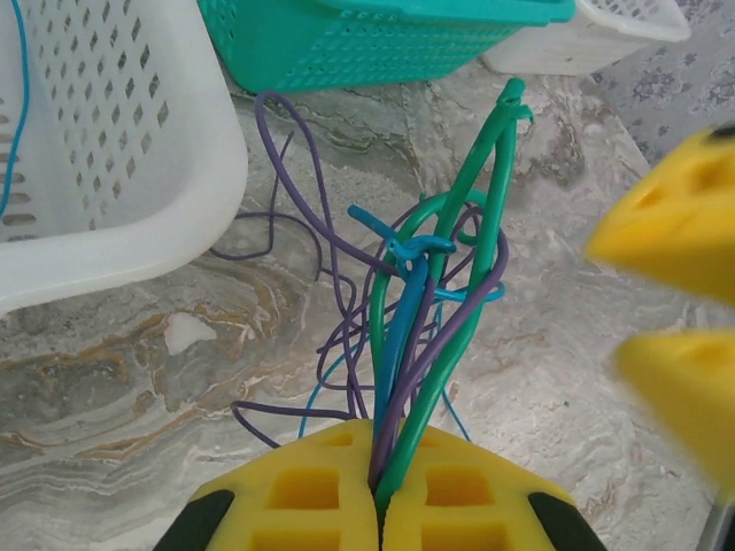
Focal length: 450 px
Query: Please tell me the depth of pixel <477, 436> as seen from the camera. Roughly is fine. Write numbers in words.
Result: ten inches
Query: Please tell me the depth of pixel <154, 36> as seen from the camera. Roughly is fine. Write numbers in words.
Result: five inches
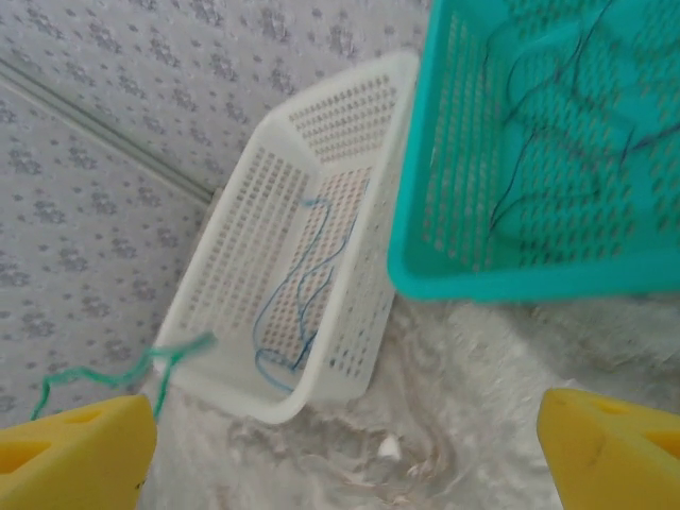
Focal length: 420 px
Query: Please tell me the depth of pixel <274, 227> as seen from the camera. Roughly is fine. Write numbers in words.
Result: twenty-one inches
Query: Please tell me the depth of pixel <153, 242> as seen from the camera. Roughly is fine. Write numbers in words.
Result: thirty-two inches
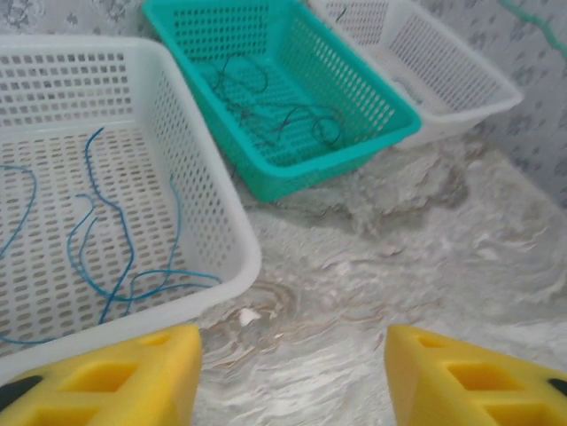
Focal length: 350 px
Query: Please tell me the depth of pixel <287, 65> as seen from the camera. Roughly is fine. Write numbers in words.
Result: twenty-four inches
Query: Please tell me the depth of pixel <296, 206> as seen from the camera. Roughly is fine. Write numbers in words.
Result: eighteen inches
